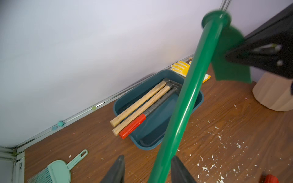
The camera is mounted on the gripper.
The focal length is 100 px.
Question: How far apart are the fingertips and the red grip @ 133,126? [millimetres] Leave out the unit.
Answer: 266

